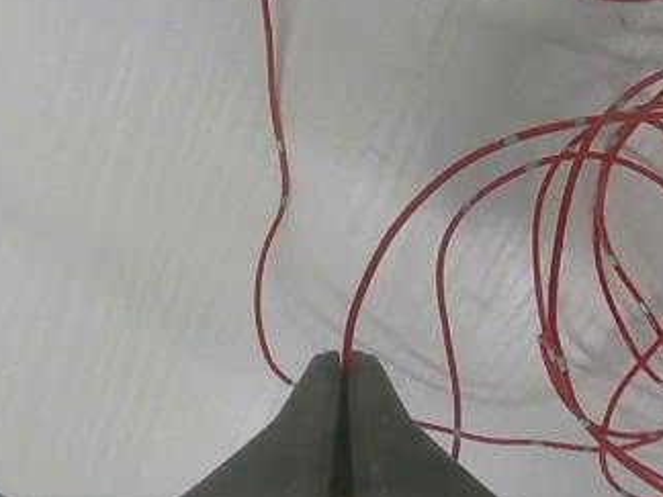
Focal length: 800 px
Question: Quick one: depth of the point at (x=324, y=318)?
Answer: Approx. 21.2 cm

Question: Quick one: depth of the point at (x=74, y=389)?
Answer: Approx. 24.4 cm

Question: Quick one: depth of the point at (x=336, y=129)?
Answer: Approx. 19.2 cm

